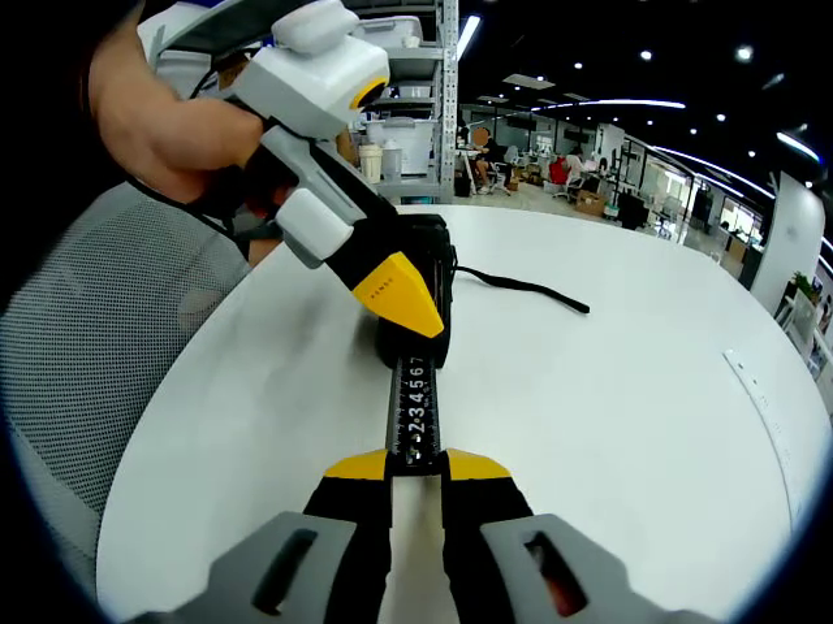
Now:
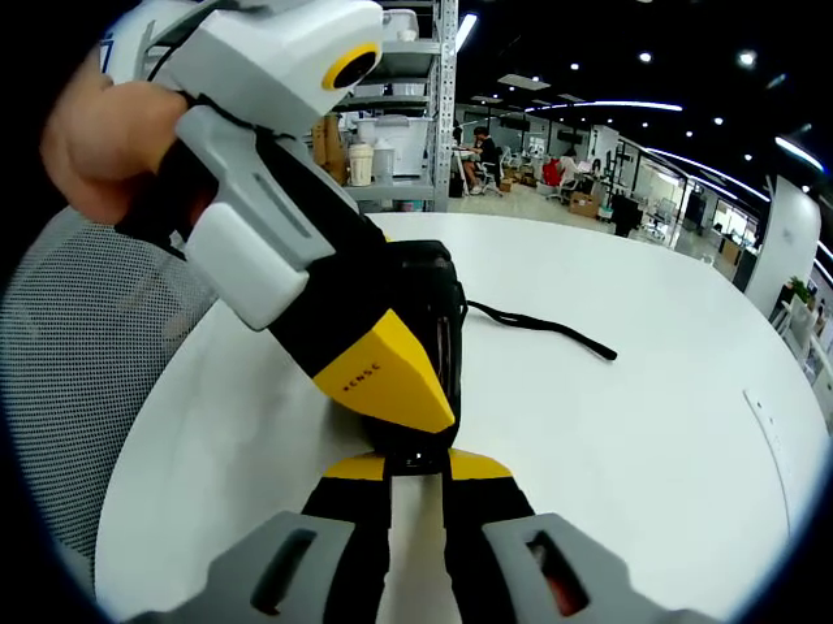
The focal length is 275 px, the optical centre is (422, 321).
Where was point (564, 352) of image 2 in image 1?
[543, 307]
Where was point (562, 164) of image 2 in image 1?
[568, 162]
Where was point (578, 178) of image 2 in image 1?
[584, 177]
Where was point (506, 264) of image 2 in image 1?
[500, 244]
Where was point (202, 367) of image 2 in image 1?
[240, 319]
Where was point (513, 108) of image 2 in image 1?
[520, 108]
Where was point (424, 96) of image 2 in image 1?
[430, 98]
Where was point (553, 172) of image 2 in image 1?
[560, 170]
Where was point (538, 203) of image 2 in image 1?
[545, 201]
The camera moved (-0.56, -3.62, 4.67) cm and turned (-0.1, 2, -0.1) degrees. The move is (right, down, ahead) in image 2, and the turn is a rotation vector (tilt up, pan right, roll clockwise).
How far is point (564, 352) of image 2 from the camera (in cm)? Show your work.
Same point in image 1: (543, 307)
Lens distortion: too large to triangulate
Estimated depth ≈ 18.3 cm
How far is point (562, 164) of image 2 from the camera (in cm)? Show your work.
Same point in image 1: (568, 162)
Lens distortion: too large to triangulate
Estimated depth ≈ 380.9 cm
